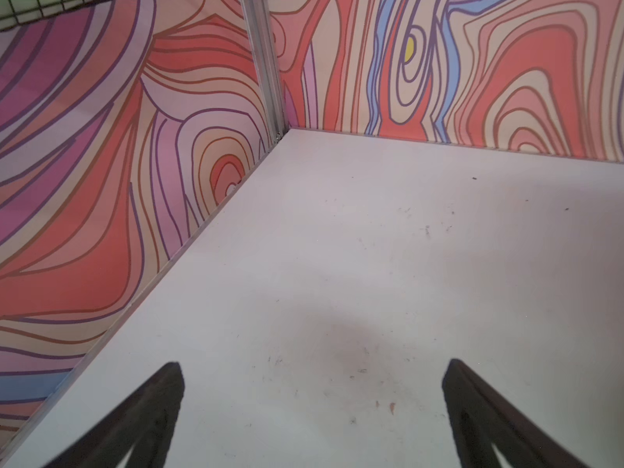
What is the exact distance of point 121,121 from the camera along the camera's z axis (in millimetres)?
313

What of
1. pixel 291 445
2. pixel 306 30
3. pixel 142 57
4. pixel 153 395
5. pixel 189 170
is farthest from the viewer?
pixel 306 30

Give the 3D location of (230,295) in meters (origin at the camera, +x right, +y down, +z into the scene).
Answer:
(-0.098, 0.069, 0.314)

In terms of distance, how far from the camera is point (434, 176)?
41.2cm

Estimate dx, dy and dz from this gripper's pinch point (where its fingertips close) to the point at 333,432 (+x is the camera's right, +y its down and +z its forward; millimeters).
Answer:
(19, 104, 122)

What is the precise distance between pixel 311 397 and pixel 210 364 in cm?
10.6

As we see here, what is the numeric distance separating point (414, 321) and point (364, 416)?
0.096m

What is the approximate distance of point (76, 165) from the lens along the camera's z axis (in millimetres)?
283

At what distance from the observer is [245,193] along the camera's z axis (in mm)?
443

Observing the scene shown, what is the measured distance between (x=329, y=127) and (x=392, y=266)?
1.215 feet

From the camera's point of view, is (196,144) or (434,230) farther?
(196,144)

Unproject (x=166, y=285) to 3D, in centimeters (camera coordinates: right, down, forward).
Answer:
(-18.9, 6.2, 33.6)

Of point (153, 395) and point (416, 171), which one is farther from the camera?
point (416, 171)

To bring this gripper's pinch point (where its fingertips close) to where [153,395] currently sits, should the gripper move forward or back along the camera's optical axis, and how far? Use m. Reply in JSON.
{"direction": "back", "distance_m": 0.017}

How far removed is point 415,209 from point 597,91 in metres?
0.305

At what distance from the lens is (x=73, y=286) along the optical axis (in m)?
0.305

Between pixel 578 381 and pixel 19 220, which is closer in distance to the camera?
pixel 578 381

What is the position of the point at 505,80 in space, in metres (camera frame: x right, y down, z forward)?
(0.300, -0.223, 0.409)

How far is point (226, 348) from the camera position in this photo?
27.4 centimetres

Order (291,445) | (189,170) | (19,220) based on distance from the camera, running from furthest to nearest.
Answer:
(189,170) > (19,220) > (291,445)

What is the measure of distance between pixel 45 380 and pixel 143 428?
35.3cm

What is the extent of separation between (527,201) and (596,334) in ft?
0.578

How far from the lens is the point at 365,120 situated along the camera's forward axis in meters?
0.535

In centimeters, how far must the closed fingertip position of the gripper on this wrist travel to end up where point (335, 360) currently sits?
17.2

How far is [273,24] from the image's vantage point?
0.484m

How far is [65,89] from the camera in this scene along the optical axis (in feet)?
0.851

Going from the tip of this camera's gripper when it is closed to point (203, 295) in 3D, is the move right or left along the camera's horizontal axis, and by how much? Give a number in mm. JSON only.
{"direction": "left", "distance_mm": 131}
